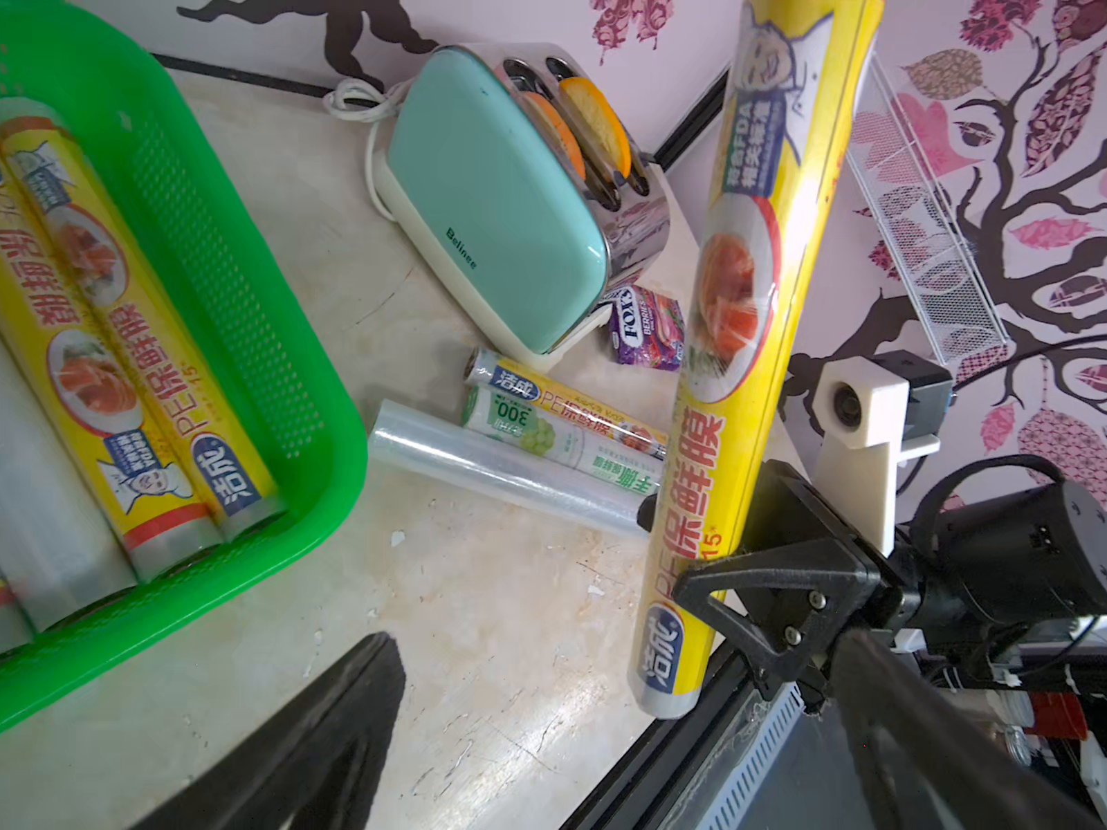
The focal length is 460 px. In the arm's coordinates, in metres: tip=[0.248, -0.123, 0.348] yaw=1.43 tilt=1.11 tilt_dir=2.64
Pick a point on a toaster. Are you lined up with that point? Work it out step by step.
Toaster: pixel (531, 226)
Spot straight below the gripper: (341, 680)
Gap right in the picture ≈ 0.043 m
Gap up in the picture ≈ 0.329 m
Picture right, in the arm's axes = (cos(yaw), sin(yaw)) = (cos(1.43), sin(1.43)) = (0.140, 0.990)
Picture up, in the arm's axes = (-sin(yaw), cos(yaw)) = (-0.990, 0.140)
Move = gap right × picture right + gap up × picture up = 0.043 × (0.140, 0.990) + 0.329 × (-0.990, 0.140) = (-0.320, 0.089) m
Goal = tip + move = (0.248, -0.123) + (-0.320, 0.089) = (-0.072, -0.034) m
Length of the move = √((-0.320)² + 0.089²) = 0.332 m
Lined up (within 0.02 m)? 0.332 ≥ 0.02, so no
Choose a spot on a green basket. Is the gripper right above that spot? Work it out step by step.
Green basket: pixel (286, 407)
Spot straight below the gripper: (341, 680)
Gap right in the picture ≈ -0.086 m
Gap up in the picture ≈ 0.155 m
Picture right, in the arm's axes = (cos(yaw), sin(yaw)) = (cos(1.43), sin(1.43)) = (0.140, 0.990)
Picture up, in the arm's axes = (-sin(yaw), cos(yaw)) = (-0.990, 0.140)
Move = gap right × picture right + gap up × picture up = -0.086 × (0.140, 0.990) + 0.155 × (-0.990, 0.140) = (-0.165, -0.063) m
Goal = tip + move = (0.248, -0.123) + (-0.165, -0.063) = (0.083, -0.186) m
Length of the move = √((-0.165)² + (-0.063)²) = 0.177 m
Lined up (within 0.02 m)? 0.177 ≥ 0.02, so no
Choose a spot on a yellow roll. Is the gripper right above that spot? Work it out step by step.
Yellow roll: pixel (153, 344)
Spot straight below the gripper: (341, 680)
Gap right in the picture ≈ -0.166 m
Gap up in the picture ≈ 0.176 m
Picture right, in the arm's axes = (cos(yaw), sin(yaw)) = (cos(1.43), sin(1.43)) = (0.140, 0.990)
Picture up, in the arm's axes = (-sin(yaw), cos(yaw)) = (-0.990, 0.140)
Move = gap right × picture right + gap up × picture up = -0.166 × (0.140, 0.990) + 0.176 × (-0.990, 0.140) = (-0.197, -0.140) m
Goal = tip + move = (0.248, -0.123) + (-0.197, -0.140) = (0.051, -0.263) m
Length of the move = √((-0.197)² + (-0.140)²) = 0.242 m
Lined up (within 0.02 m)? 0.242 ≥ 0.02, so no
